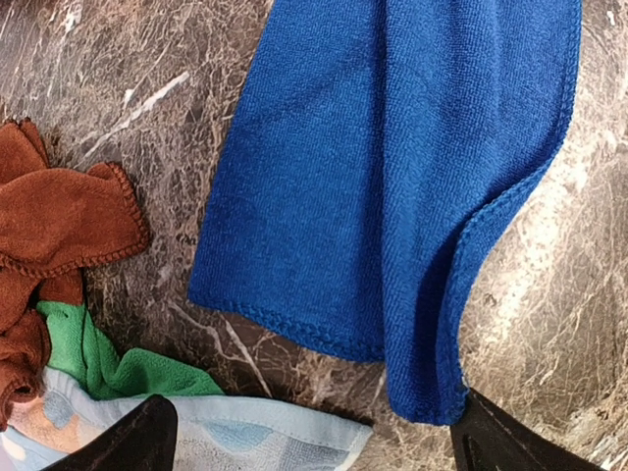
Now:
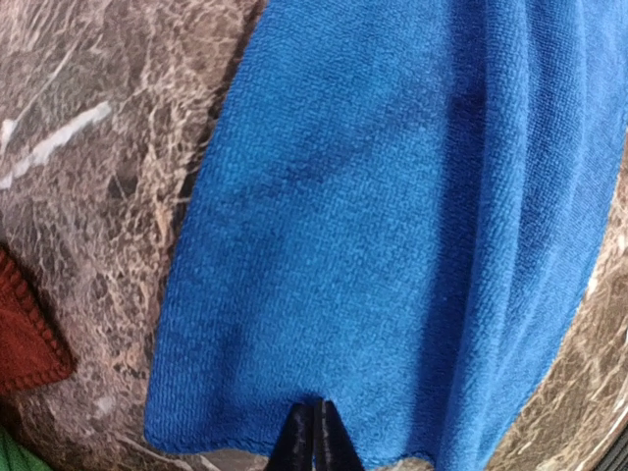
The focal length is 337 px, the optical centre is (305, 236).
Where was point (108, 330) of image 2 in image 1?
[176, 208]
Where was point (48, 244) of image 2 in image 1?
[147, 156]
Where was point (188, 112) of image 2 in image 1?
[231, 70]
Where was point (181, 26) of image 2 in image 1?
[225, 26]
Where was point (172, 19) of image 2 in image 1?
[220, 23]
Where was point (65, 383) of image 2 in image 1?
[141, 257]
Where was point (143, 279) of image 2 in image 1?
[202, 168]
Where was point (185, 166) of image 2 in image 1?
[229, 98]
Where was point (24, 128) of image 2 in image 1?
[138, 92]
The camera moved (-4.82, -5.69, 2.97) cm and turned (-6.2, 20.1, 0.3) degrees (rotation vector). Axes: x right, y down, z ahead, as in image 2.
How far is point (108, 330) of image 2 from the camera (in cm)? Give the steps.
Match in image 1: (176, 208)
Lens distortion: too large to triangulate
Depth by eye ≈ 9.0 cm
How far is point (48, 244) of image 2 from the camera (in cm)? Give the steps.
Match in image 1: (147, 156)
Lens distortion: too large to triangulate
Depth by eye ≈ 8.3 cm
